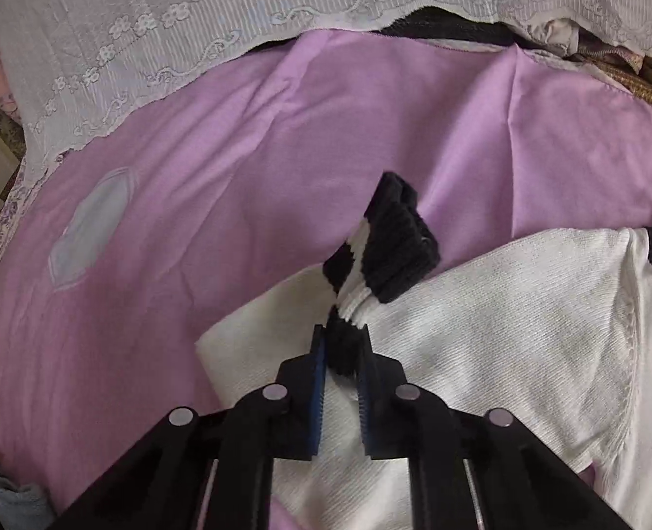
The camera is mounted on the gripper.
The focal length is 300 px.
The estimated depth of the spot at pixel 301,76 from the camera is 281 millimetres.
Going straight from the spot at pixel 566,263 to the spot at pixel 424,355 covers 109 millimetres.
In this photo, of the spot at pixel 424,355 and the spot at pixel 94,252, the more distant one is the spot at pixel 94,252.
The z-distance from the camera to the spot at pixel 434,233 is 179 millimetres.
